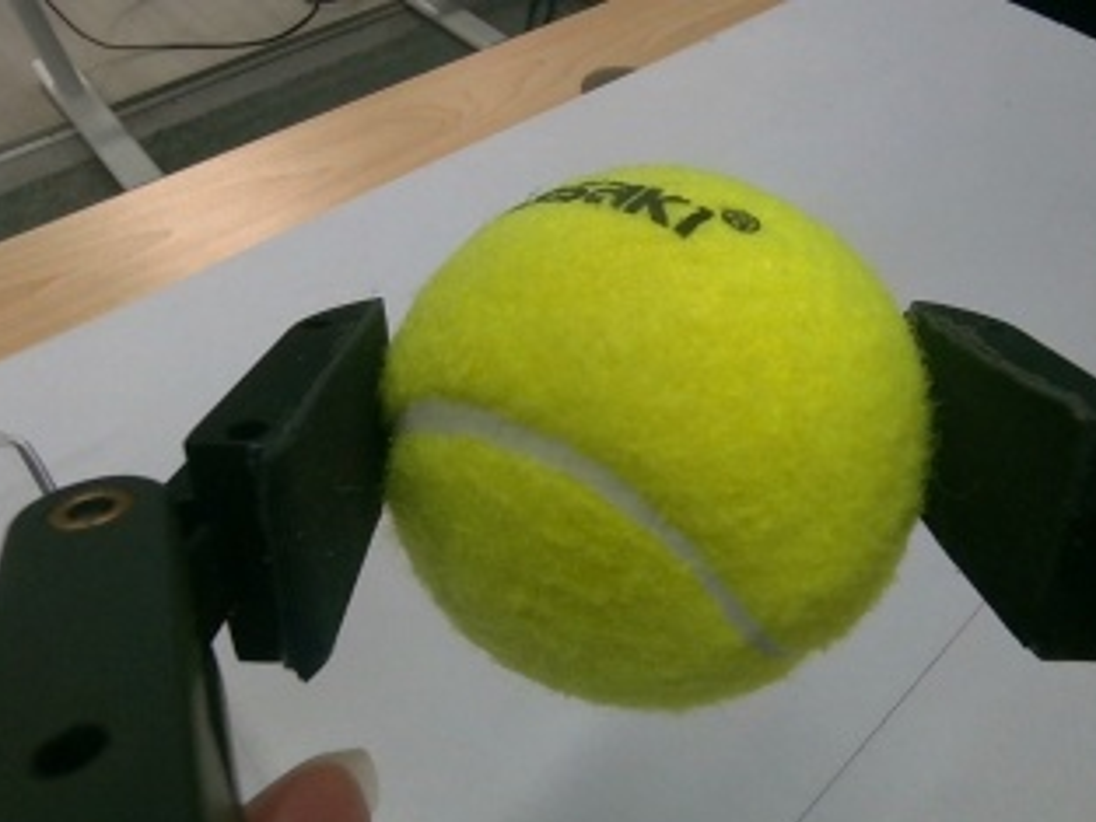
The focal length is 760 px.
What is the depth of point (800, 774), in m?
0.208
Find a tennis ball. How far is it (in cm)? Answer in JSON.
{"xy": [660, 435], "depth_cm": 7.6}
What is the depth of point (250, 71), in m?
1.614
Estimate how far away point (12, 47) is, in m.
1.625
